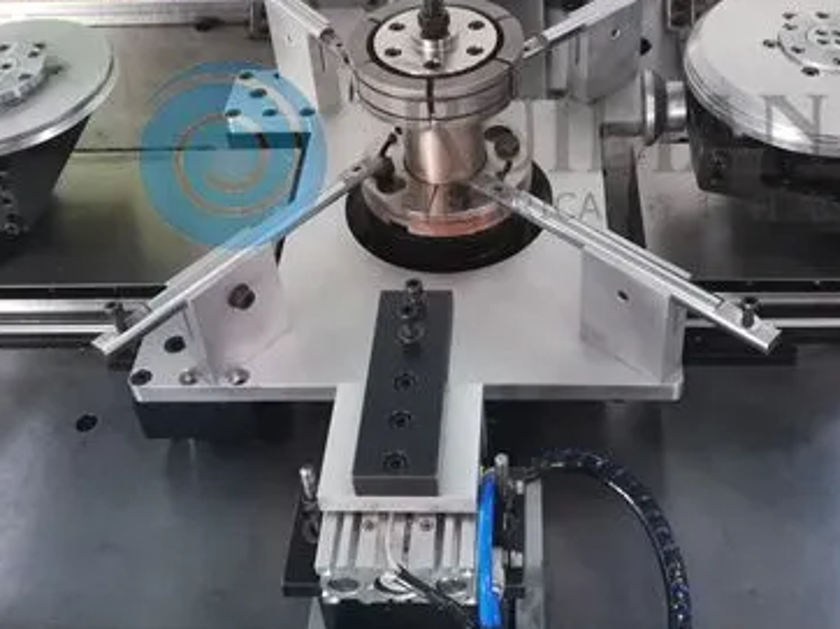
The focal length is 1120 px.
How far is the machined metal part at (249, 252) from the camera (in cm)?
97.2
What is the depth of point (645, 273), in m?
0.937
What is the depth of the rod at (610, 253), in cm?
94.6
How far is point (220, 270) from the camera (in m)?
0.963
